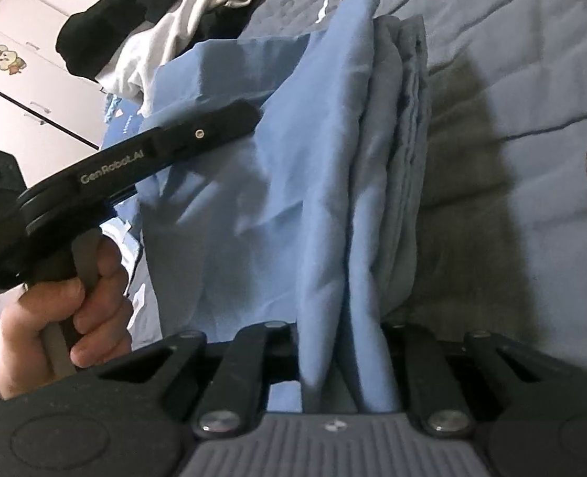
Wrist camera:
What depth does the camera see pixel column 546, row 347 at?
Close to 12.9 cm.

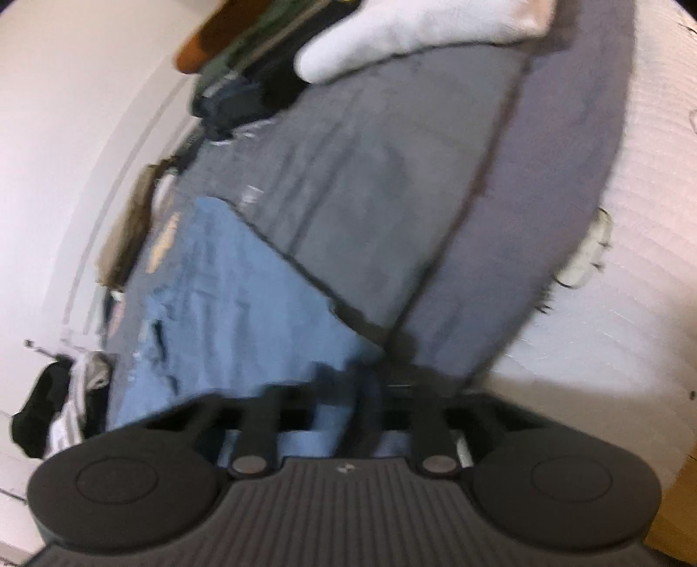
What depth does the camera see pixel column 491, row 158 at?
Close to 15.9 cm.

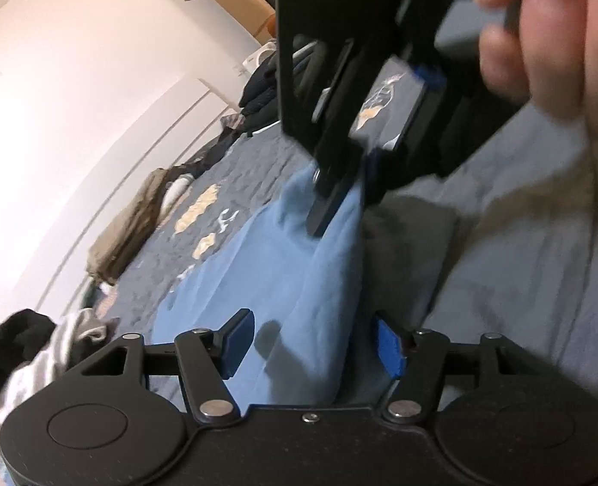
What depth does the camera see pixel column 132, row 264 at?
Close to 126.6 cm.

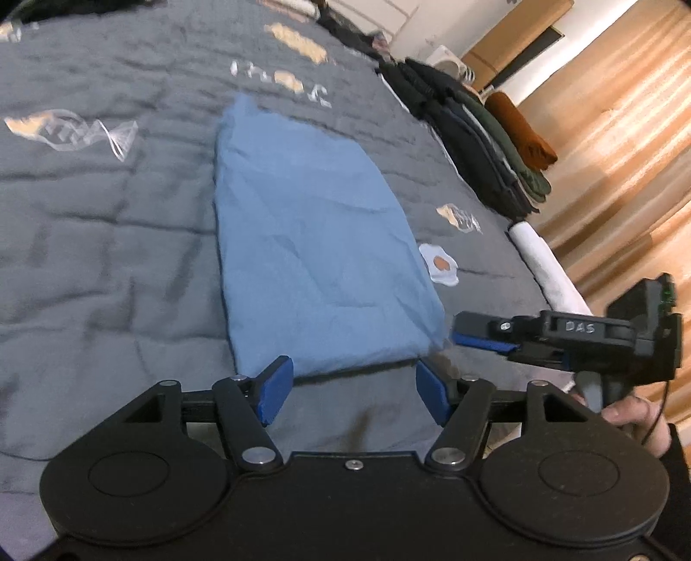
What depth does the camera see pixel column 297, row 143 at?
Close to 28.2 cm.

